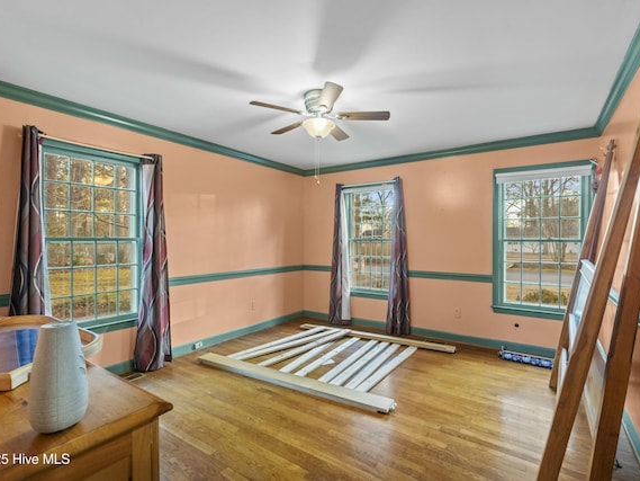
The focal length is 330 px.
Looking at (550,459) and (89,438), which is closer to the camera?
(89,438)

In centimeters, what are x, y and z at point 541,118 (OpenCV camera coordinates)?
(223, -122, 324)

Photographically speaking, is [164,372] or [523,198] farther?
[523,198]

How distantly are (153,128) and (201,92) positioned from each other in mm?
1158

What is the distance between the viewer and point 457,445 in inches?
84.0

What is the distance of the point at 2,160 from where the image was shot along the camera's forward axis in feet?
8.72

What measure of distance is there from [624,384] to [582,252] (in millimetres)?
2051

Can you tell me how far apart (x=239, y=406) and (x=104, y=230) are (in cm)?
222

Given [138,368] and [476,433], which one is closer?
[476,433]

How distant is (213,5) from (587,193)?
403cm

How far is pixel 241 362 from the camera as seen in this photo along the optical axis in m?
3.45

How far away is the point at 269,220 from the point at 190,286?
1.61m

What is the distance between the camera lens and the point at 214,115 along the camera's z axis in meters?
3.25

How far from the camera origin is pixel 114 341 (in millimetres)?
3350

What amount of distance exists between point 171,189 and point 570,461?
419cm

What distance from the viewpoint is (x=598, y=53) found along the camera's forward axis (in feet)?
6.91

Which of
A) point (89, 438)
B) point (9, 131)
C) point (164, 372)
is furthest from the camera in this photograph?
point (164, 372)

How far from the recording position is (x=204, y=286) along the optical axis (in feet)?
13.6

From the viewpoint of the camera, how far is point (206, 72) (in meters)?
2.45

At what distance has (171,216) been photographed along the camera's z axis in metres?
3.79

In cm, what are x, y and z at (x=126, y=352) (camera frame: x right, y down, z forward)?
(-199, 115, 343)

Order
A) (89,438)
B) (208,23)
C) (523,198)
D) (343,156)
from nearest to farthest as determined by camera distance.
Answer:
(89,438), (208,23), (523,198), (343,156)

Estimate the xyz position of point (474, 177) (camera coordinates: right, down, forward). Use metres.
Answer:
(1.98, -0.81, 4.15)
